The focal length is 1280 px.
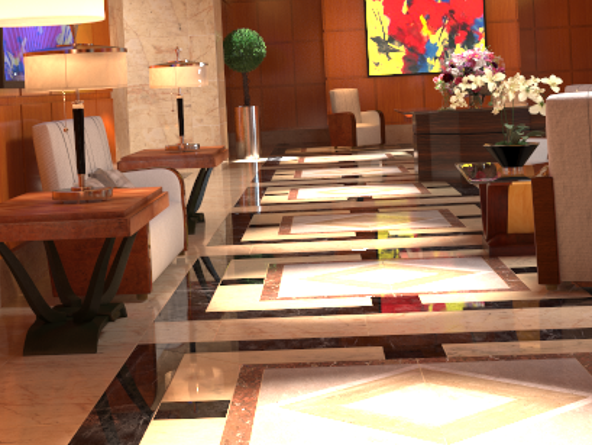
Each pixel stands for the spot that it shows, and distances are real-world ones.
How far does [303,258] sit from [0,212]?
2.97m

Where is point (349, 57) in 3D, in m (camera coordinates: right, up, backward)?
(0.90, 2.76, -21.40)

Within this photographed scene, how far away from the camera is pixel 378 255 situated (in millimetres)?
7951

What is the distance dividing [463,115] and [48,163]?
22.9 ft

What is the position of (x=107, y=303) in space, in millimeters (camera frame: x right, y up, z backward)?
(-875, -375, -5976)

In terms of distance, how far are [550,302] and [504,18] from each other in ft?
51.8

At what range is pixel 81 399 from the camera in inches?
180

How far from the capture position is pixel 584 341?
5.21 meters

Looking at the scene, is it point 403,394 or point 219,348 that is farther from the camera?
point 219,348

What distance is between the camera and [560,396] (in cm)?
436

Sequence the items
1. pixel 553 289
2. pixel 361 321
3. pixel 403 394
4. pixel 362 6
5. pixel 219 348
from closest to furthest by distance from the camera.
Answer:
pixel 403 394 → pixel 219 348 → pixel 361 321 → pixel 553 289 → pixel 362 6

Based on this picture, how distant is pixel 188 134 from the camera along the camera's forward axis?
55.3ft

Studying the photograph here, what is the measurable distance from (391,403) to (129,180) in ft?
12.9

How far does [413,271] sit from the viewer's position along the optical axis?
724 centimetres

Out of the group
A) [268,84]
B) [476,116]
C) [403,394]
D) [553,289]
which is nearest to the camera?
[403,394]

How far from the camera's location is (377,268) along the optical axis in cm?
741

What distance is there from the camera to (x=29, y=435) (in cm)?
412

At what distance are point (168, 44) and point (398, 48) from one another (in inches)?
224

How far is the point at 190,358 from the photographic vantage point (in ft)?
17.0

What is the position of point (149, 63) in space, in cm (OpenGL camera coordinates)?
(-193, 210, -1678)

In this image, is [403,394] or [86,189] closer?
[403,394]

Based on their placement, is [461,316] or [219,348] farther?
[461,316]

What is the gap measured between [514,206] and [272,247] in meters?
1.75
